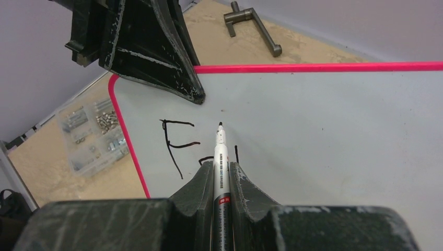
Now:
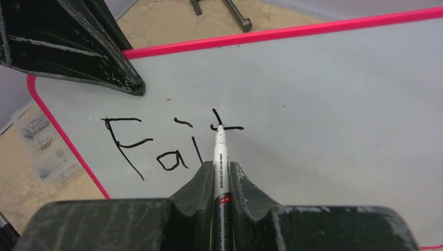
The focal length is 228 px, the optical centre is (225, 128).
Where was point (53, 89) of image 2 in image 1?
[127, 90]
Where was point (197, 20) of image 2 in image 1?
[231, 41]
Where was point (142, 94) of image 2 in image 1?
[201, 103]
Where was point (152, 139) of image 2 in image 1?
[199, 143]
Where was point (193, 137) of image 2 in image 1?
[235, 146]
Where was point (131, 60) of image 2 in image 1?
[199, 74]
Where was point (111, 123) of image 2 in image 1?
[167, 124]
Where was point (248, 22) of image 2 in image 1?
[279, 48]
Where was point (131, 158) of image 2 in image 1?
[176, 158]
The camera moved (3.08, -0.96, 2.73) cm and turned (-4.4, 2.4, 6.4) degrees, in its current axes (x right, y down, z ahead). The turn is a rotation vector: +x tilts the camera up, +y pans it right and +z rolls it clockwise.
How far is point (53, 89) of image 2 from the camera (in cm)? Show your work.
Same point in image 1: (127, 90)
Lens distortion: small
Corrected for the turn = (127, 90) rotated by (4.4, -2.4, -6.4) degrees = (109, 83)
Shift in x = 109 - 53 = 56 px
Pixels from centre = 109 - 225 = -116 px
Depth = (focal length × move right - pixels from centre × move ahead) / shift = (228 × 3.08 - (-116) × 2.73) / 56 = (702.24 - (-316.68)) / 56 = 1018.92 / 56 = 18.2 cm
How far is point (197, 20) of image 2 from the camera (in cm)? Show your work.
Same point in image 1: (231, 41)
Lens distortion: small
Corrected for the turn = (231, 41) rotated by (4.4, -2.4, -6.4) degrees = (210, 21)
Shift in x = 210 - 197 = 13 px
Pixels from centre = 210 - 225 = -15 px
Depth = (focal length × move right - pixels from centre × move ahead) / shift = (228 × 3.08 - (-15) × 2.73) / 13 = (702.24 - (-40.95)) / 13 = 743.19 / 13 = 57.2 cm
